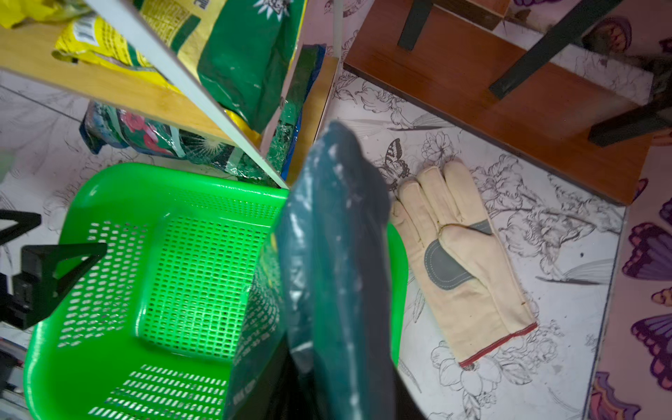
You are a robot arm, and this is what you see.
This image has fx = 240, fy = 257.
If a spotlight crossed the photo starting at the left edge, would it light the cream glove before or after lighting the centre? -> After.
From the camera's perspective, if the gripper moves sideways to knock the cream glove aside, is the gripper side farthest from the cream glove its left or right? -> Left.
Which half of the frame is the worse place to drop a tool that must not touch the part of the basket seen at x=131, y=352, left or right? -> Left.
